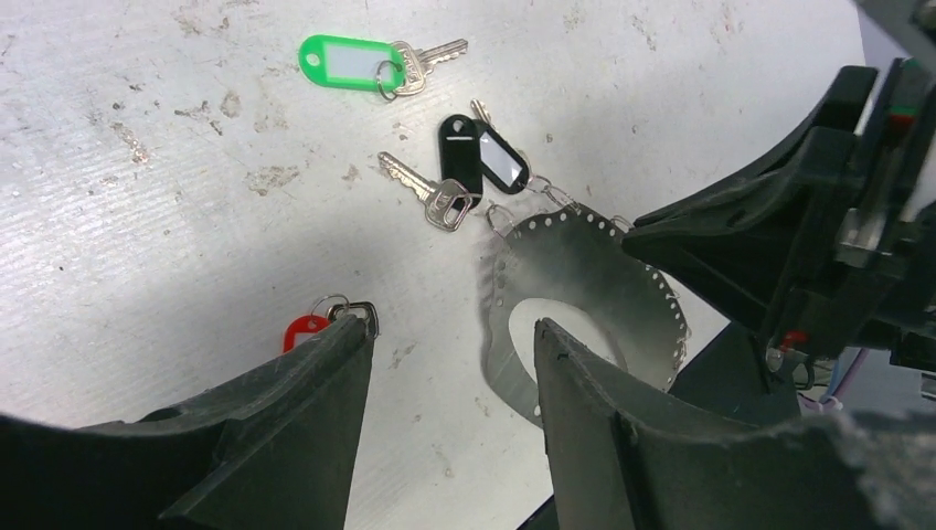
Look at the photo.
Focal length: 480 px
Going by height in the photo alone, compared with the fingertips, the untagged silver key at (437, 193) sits higher.
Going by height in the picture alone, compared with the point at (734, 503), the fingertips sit higher.
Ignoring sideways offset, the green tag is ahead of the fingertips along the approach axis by 12.6 centimeters.
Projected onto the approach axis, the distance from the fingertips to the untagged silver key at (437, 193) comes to 10.1 centimeters.
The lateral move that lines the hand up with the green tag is 5.2 centimeters to the left.
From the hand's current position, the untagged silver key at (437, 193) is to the left.
